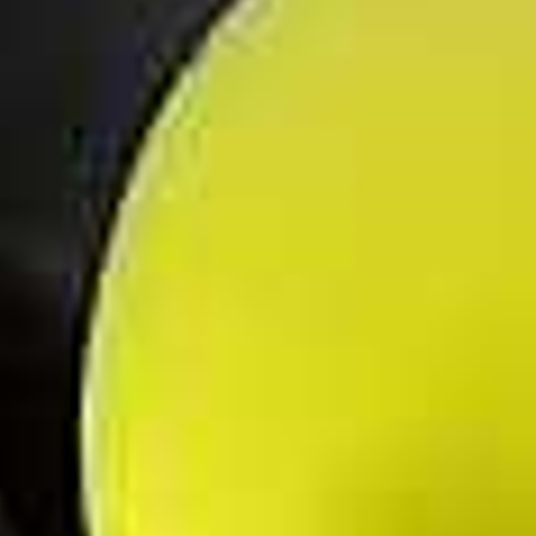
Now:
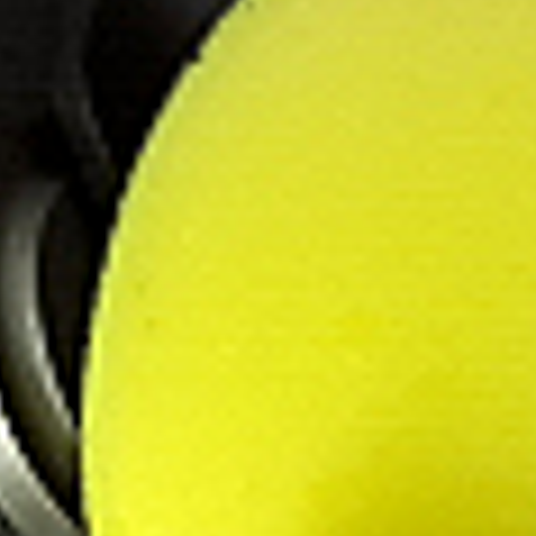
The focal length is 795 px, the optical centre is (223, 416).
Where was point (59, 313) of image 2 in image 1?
out of view
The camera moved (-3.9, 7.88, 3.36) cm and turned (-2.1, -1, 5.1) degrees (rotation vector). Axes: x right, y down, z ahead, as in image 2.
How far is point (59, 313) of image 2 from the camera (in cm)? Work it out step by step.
Same point in image 1: out of view, so can't triangulate
Depth by eye ~ 20.3 cm
